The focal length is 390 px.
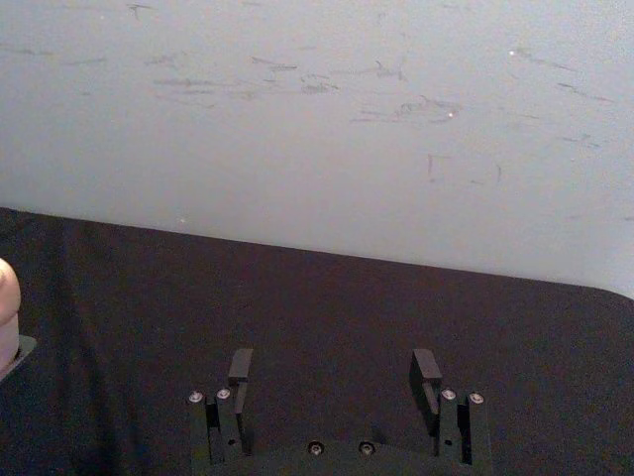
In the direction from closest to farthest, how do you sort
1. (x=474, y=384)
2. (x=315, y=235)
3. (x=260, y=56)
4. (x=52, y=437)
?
(x=52, y=437) → (x=474, y=384) → (x=260, y=56) → (x=315, y=235)

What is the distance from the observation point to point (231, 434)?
120mm

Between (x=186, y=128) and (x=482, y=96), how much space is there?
0.272 meters

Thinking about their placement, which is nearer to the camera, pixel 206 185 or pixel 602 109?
pixel 602 109

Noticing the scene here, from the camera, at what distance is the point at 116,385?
0.258 meters

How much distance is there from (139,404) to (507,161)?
0.349 m

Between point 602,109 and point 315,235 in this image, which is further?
point 315,235

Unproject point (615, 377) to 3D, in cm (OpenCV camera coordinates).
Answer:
(22.4, 10.4, 28.8)

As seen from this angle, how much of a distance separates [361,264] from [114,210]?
0.935 feet

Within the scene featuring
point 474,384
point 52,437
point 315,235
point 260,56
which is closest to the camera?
point 52,437

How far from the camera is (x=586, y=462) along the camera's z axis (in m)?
0.231

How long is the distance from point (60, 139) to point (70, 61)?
3.31 inches

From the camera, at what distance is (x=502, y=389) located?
27.3cm

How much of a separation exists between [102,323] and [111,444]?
0.362 ft

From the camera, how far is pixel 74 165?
1.380ft

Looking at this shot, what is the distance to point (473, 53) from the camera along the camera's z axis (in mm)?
310

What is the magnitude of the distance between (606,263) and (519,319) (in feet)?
0.412

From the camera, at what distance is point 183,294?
1.127 ft

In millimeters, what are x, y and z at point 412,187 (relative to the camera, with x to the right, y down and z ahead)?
(94, -48, 375)

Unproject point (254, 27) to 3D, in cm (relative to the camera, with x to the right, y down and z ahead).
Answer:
(-5.1, -17.8, 32.7)

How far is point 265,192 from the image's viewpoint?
402 millimetres

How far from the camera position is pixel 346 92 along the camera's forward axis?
341 millimetres
